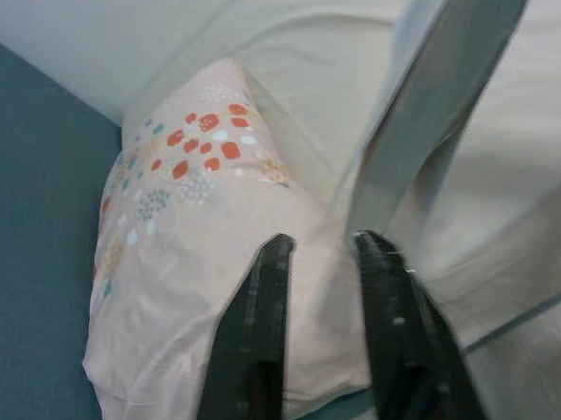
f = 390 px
Q: depth of the surface at (202, 266)
Answer in a sentence.
A: From where the picture was taken, the surface at (202, 266) is about 421 millimeters away.
Q: Give me the depth of the surface at (189, 207). Answer in a sentence.
A: The camera is separated from the surface at (189, 207) by 477 millimeters.
Q: How far from the camera would you say the surface at (122, 106) is? Tell me briefly.
A: The camera depth at the surface at (122, 106) is 961 millimeters.
